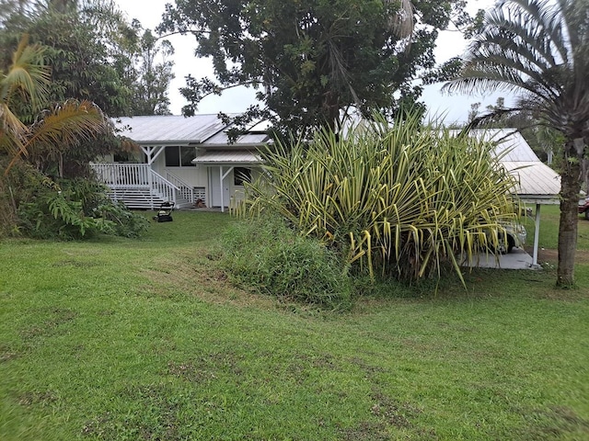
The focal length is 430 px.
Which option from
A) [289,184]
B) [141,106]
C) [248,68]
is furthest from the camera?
[141,106]

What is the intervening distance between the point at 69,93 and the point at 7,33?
2.92 metres

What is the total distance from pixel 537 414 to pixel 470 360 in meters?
1.17

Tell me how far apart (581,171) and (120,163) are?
17151mm

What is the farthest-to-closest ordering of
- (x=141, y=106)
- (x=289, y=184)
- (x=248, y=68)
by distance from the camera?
(x=141, y=106), (x=248, y=68), (x=289, y=184)

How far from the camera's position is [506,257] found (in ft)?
36.2

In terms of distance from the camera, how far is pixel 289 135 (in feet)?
42.9

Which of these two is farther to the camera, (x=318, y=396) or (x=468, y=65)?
(x=468, y=65)

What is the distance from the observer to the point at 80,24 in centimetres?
1142

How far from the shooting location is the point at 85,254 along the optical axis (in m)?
6.61

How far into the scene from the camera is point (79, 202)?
32.7 ft

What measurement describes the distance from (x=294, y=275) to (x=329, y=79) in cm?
723

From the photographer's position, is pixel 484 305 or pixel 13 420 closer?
pixel 13 420

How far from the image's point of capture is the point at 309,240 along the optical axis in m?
6.93

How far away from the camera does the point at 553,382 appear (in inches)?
143

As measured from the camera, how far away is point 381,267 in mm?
7359

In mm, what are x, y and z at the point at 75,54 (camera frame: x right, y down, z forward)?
(-5750, -4351, 11328)

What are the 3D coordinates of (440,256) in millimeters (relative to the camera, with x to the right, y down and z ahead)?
(2471, 616, 7324)

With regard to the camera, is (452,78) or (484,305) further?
(452,78)

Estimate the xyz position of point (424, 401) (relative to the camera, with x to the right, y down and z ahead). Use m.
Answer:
(0.93, 1.30, 3.10)

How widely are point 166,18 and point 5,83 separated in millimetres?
6968

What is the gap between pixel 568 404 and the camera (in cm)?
319

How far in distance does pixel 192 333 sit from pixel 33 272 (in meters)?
2.66
